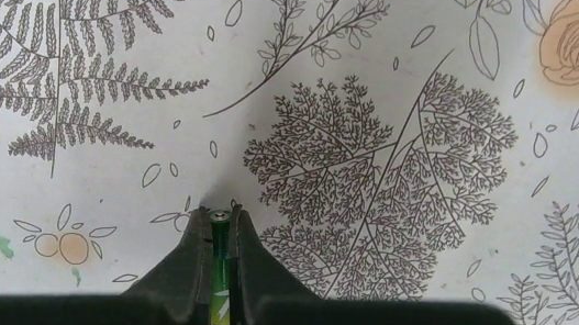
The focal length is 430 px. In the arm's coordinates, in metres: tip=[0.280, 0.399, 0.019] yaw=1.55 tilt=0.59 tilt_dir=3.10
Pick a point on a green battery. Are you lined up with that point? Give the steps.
Green battery: pixel (219, 216)
Where the gripper would land: (223, 215)
Error right in the picture ≈ -0.002 m
Error up in the picture ≈ 0.003 m
Picture right, in the arm's axes = (cos(yaw), sin(yaw)) = (cos(1.55), sin(1.55)) = (0.021, 1.000)
Picture up, in the arm's axes = (-sin(yaw), cos(yaw)) = (-1.000, 0.021)
Move = error right * picture right + error up * picture up = -0.002 * (0.021, 1.000) + 0.003 * (-1.000, 0.021) = (-0.003, -0.002) m
New position = tip + move = (0.280, 0.399) + (-0.003, -0.002) = (0.277, 0.397) m
Distance to move = sqrt((-0.003)^2 + (-0.002)^2) = 0.004 m
Lined up (within 0.02 m)? 0.004 < 0.02, so yes
